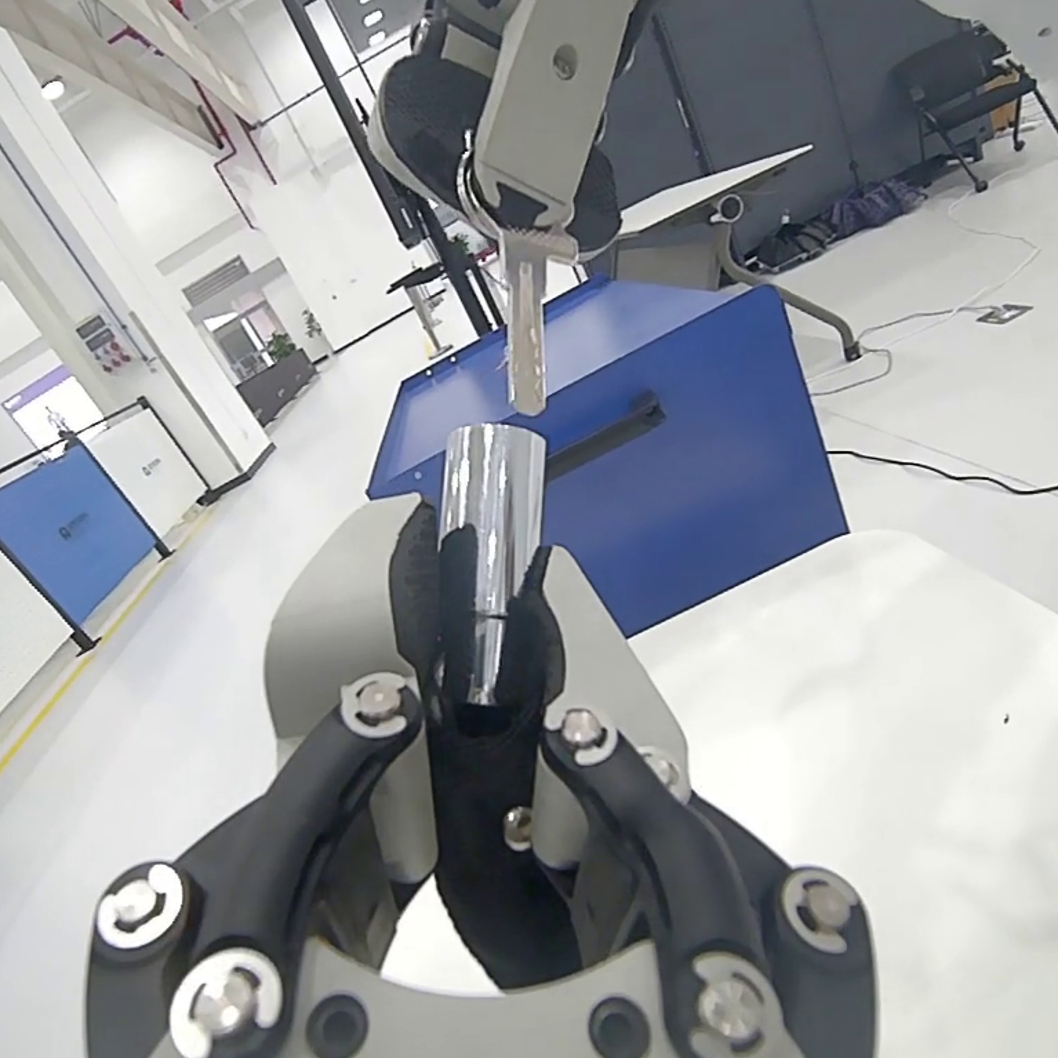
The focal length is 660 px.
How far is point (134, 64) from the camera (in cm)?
580.4
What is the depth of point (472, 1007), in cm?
6.0
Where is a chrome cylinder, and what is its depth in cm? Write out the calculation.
Location: (491, 494)
Edge pixels: (480, 704), (495, 425)
Apparent size = sqrt((495 - 480)^2 + (704 - 425)^2) = 279 px
Actual size: about 5.4 cm
Depth = focal length * actual size / apparent size = 660 * 5.4 / 279 = 12.8 cm
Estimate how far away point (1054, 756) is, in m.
0.334
